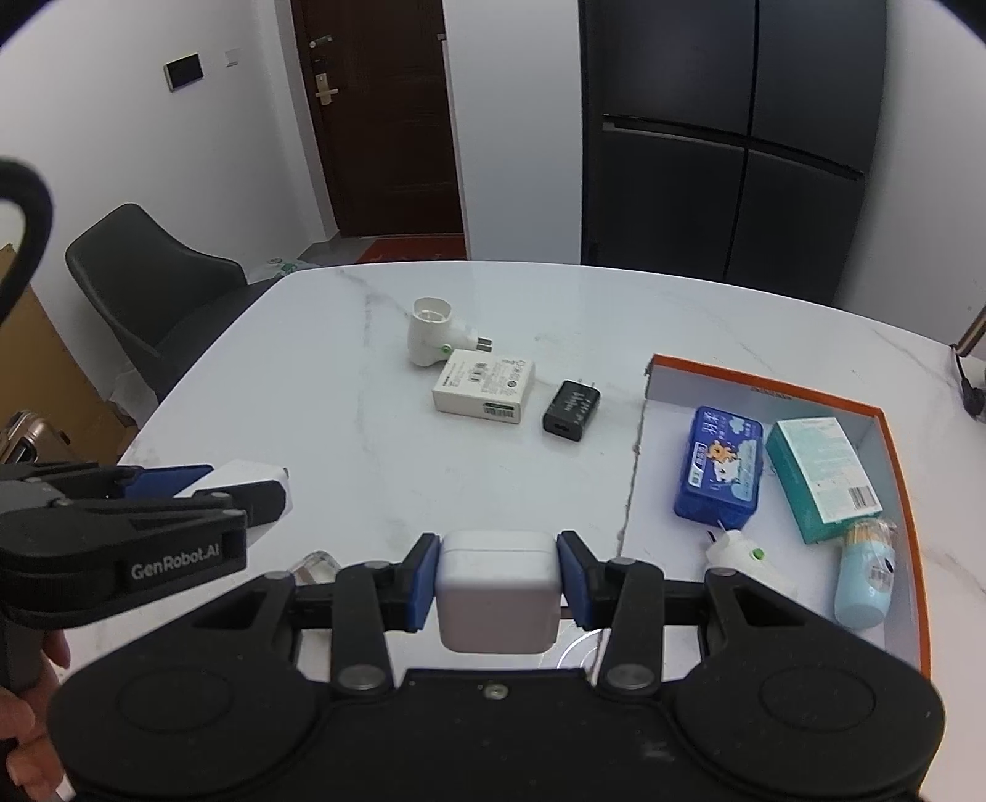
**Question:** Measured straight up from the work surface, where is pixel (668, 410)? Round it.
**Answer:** It's 0.00 m up.

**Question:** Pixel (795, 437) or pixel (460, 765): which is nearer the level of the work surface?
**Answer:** Pixel (795, 437) is lower.

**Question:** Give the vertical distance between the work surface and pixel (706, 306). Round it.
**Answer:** Its height is 0.00 m.

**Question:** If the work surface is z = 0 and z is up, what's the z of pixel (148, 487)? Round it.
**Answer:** It's 0.16 m up.

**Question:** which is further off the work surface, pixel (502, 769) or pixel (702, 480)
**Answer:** Pixel (502, 769) is higher.

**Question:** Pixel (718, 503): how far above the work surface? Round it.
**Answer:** It's 0.03 m up.

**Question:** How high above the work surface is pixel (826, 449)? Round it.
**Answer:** Its height is 0.03 m.

